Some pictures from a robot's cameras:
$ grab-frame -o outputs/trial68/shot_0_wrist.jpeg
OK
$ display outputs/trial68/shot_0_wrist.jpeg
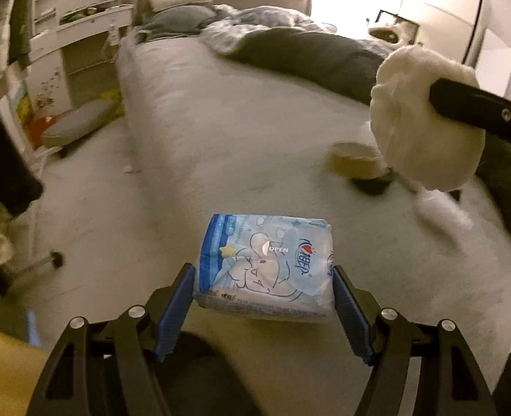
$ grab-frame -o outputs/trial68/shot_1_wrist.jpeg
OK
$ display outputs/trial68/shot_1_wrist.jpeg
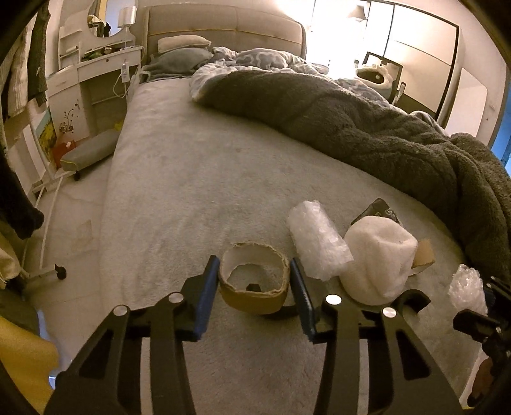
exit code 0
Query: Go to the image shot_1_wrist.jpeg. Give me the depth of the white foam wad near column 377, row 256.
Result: ~4 inches
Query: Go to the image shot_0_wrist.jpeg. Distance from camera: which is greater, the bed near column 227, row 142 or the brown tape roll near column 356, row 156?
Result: the bed
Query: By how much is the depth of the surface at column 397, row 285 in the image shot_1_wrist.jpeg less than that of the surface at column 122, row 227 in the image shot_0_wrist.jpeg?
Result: 20 inches
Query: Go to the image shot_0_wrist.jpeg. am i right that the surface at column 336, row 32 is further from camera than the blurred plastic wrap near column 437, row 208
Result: yep
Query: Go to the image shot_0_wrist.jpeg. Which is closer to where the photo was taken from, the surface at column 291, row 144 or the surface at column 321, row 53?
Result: the surface at column 291, row 144
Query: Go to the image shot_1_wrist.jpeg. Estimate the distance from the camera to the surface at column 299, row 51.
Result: ~55 inches
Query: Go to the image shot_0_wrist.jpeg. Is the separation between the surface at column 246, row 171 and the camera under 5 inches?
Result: nope
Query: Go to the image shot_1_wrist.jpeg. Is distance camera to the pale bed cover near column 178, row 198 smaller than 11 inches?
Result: yep
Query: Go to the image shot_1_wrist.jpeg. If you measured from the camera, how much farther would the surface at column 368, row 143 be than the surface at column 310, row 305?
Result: ~7 inches
